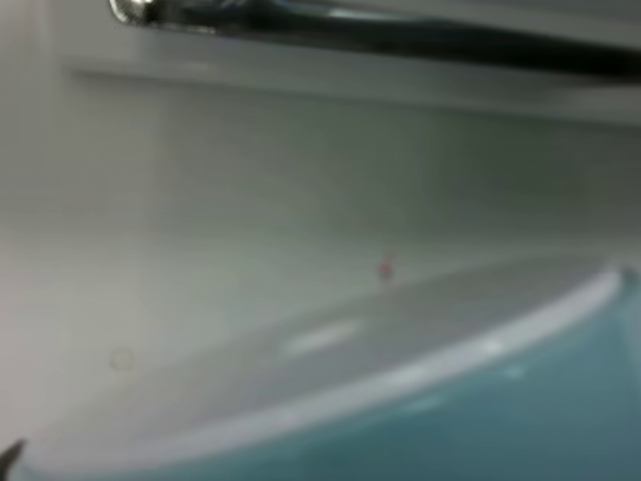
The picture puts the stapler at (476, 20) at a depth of 0.09 m.
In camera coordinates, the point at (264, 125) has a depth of 0.14 m.
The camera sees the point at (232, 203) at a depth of 0.14 m.
